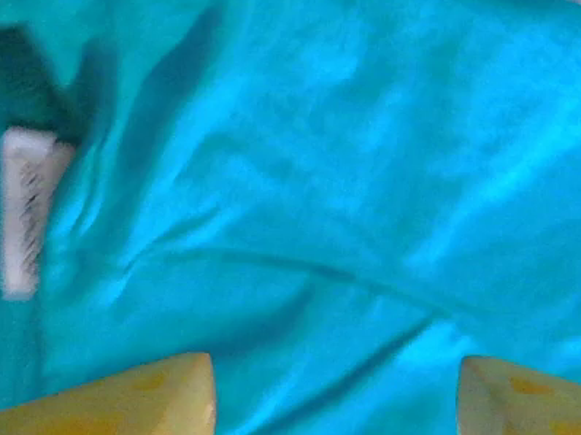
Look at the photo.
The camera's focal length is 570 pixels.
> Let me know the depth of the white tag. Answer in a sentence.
Measured from the camera, the white tag is 5.5 in away.
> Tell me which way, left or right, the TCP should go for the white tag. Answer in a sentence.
In this image, the white tag sits on the gripper's left.
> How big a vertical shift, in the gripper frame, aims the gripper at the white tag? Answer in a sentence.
In the gripper frame, the vertical correction needed to align with the white tag is 0.1 in up.
